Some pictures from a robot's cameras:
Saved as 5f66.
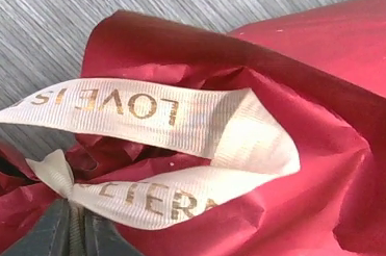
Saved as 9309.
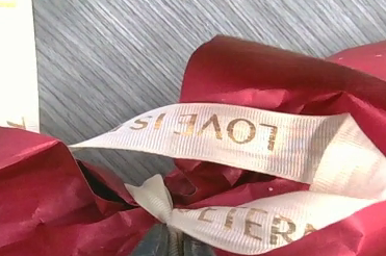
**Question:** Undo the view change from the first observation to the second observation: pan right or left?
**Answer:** right

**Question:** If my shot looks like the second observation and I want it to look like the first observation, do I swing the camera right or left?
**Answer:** right

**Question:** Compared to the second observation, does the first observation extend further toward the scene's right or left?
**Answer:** right

